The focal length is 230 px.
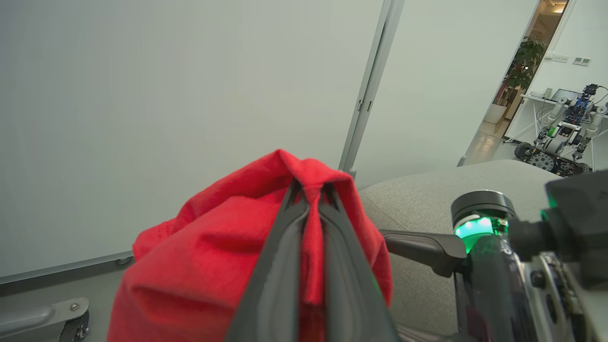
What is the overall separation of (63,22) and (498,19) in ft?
4.624

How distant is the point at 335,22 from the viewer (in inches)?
22.97

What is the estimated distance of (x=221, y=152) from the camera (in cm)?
57.5

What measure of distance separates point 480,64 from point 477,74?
45 mm

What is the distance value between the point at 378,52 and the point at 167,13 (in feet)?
1.865

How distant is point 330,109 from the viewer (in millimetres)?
704

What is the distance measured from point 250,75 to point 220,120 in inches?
4.88

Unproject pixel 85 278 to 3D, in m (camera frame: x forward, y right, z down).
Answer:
(0.550, -0.557, 0.290)

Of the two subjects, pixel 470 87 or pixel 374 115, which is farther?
pixel 470 87

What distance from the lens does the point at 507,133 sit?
11.677 feet

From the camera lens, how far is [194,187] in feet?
1.903

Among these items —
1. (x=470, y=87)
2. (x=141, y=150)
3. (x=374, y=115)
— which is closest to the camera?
(x=141, y=150)

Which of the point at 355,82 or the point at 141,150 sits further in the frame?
the point at 355,82

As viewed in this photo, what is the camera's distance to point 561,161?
88.25 inches

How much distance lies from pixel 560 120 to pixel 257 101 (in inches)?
132.66

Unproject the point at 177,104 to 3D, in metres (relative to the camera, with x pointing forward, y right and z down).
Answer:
(0.475, -0.266, -0.121)

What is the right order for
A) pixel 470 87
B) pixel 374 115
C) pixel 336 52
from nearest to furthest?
pixel 336 52, pixel 374 115, pixel 470 87

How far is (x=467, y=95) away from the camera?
1.096 metres

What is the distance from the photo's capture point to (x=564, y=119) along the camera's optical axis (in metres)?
2.335

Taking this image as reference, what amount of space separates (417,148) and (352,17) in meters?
0.695

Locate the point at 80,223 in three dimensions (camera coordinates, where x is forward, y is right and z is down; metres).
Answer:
(0.474, -0.484, 0.131)

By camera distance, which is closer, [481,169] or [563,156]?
[481,169]

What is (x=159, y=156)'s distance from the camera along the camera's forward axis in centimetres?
50.2
